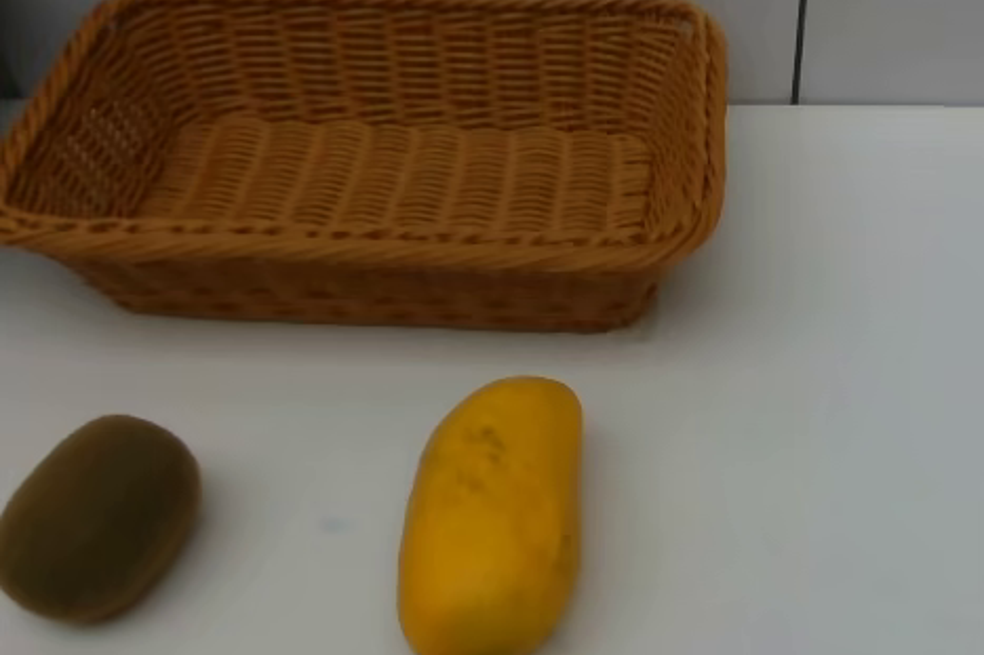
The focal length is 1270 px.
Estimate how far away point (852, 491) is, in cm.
47.6
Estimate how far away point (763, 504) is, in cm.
47.3
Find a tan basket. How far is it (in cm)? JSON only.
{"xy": [361, 279], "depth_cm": 48.8}
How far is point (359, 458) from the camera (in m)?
0.487
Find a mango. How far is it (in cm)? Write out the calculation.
Position in the image: (489, 519)
Edge pixels: (406, 524), (581, 528)
Size in pixels = sqrt((581 - 406)^2 + (528 - 524)^2) = 175 px
Physical size ≈ 5.8 cm
Depth = focal length * physical size / size in pixels = 1270 * 5.8 / 175 = 42.1 cm
